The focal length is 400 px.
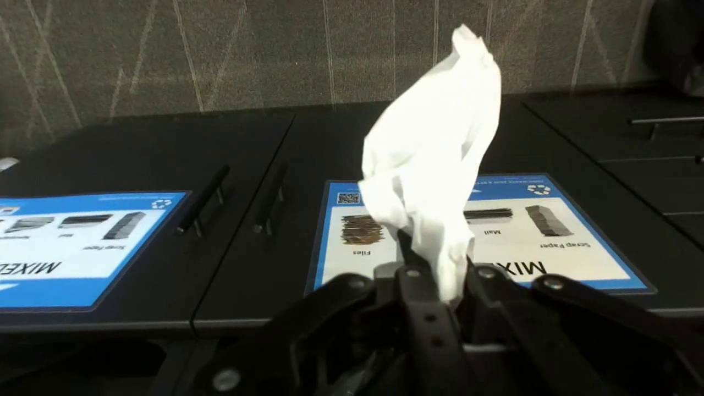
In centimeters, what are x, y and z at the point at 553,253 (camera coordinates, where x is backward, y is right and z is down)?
(-37.9, 18.7, 5.0)

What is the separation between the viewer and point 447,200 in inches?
5.27

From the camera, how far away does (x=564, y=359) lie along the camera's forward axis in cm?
8.2

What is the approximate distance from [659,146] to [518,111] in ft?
0.773

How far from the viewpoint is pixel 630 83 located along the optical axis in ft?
2.869

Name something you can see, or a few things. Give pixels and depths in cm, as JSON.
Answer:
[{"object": "crumpled white paper", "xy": [440, 132], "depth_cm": 13.9}]

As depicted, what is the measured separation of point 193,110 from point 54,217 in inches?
19.64

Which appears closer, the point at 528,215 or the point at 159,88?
the point at 528,215

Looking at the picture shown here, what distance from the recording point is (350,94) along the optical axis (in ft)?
2.973

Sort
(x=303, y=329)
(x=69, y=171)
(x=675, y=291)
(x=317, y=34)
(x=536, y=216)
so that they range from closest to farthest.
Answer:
(x=303, y=329), (x=675, y=291), (x=536, y=216), (x=69, y=171), (x=317, y=34)

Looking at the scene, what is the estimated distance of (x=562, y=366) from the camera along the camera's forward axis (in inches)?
3.16

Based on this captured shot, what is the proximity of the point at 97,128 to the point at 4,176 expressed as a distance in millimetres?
237

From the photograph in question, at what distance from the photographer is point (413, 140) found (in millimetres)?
143

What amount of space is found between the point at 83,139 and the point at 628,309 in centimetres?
89.4

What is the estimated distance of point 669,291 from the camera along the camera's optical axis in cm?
32.9

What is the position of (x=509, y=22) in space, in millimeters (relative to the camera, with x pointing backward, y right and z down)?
(-828, 319, -366)

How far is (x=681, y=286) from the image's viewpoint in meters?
0.333

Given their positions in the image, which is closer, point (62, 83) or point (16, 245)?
point (16, 245)
